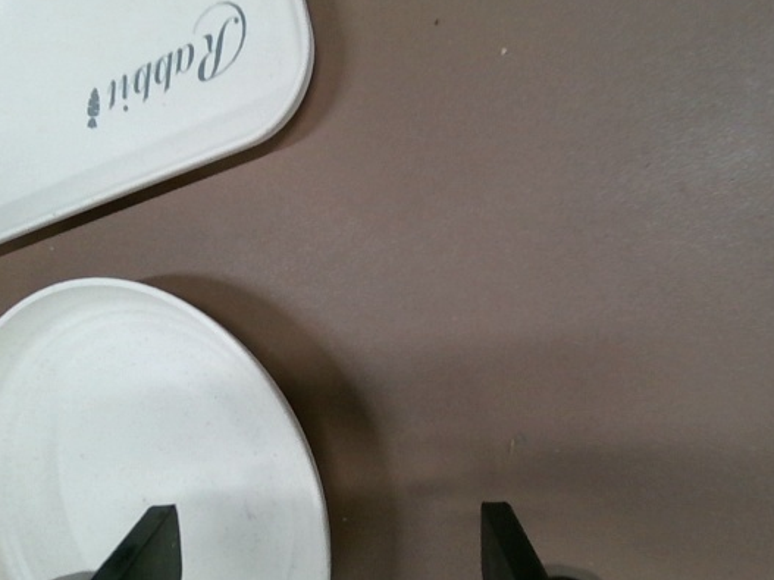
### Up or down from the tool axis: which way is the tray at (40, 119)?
up

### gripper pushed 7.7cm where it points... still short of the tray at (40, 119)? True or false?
True

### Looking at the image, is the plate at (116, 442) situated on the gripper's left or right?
left

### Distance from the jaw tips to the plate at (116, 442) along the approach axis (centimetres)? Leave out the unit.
8.9

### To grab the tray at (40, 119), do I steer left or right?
left

